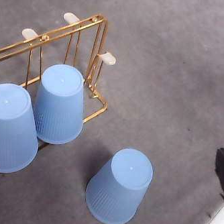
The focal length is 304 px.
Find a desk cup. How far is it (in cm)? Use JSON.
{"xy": [118, 186], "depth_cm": 37.6}
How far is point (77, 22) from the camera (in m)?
0.460
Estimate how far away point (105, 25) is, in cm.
48.8
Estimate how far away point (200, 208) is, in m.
0.499
